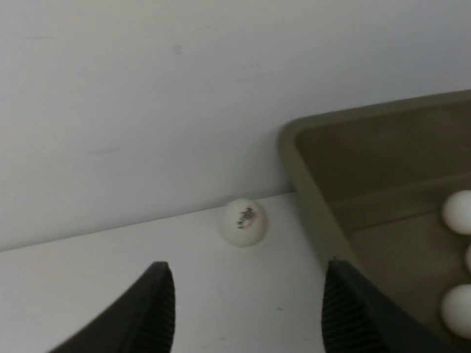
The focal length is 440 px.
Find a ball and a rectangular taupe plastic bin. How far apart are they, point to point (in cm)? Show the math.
Ball: pixel (467, 206), depth ≈ 39.4 cm
Rectangular taupe plastic bin: pixel (380, 158), depth ≈ 40.3 cm
Difference across the image ≈ 8.5 cm
Depth difference = 40.3 - 39.4 = 0.9 cm
Straight-line distance = √(difference across the image² + depth difference²) = √(8.5² + 0.9²) = 8.5 cm
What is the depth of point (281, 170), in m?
0.410
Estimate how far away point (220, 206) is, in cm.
41.8
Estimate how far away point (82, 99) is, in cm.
28.5
